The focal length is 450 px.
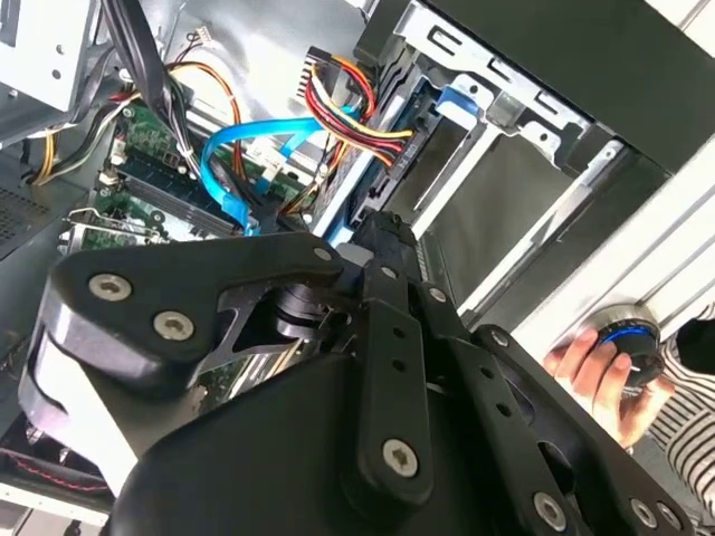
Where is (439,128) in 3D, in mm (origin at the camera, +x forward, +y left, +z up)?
(185, -35, 57)

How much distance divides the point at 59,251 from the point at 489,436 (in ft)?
1.243

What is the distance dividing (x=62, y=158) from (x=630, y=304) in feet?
1.684

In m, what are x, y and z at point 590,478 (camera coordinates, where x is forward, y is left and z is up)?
(0.088, -0.047, -0.042)

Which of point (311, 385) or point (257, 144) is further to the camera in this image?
point (257, 144)

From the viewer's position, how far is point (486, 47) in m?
0.153

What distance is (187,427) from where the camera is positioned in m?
0.061

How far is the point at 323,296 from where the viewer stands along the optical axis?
0.352 feet

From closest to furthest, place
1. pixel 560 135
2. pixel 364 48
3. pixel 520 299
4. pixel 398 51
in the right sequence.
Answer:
1. pixel 364 48
2. pixel 560 135
3. pixel 520 299
4. pixel 398 51

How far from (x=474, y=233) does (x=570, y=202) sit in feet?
0.351

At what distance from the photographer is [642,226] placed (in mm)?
378

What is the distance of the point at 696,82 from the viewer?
0.153 meters

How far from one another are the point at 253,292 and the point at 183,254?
1.6cm

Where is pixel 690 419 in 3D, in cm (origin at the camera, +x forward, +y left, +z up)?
(65.9, -50.5, -23.1)

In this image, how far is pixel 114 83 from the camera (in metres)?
0.281

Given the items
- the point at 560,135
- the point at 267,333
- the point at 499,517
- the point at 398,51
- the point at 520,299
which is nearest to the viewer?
the point at 499,517

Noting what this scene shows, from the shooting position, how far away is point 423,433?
0.069 metres

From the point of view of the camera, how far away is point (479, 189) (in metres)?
0.314

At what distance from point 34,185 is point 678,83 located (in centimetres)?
40.3

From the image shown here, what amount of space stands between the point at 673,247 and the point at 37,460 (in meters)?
0.538

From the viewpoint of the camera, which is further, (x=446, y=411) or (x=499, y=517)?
(x=446, y=411)

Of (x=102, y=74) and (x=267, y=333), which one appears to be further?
(x=102, y=74)

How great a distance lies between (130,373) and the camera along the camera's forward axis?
2.58 inches
